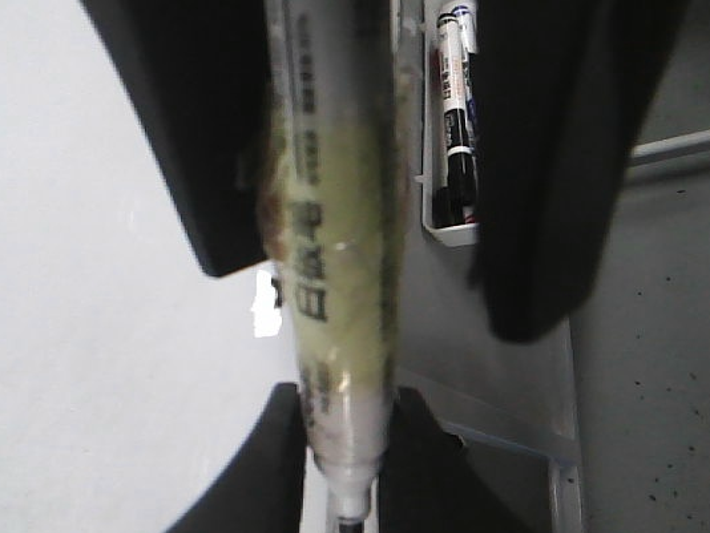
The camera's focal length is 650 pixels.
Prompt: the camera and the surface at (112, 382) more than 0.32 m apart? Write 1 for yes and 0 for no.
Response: 0

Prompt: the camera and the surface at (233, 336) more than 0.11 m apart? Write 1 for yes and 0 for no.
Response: 1

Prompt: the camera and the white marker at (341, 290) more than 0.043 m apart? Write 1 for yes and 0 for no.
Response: 1

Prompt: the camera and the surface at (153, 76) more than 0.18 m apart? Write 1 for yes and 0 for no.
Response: 0

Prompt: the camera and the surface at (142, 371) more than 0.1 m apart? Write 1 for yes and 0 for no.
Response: 1

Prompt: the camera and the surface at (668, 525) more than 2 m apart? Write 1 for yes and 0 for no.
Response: 0

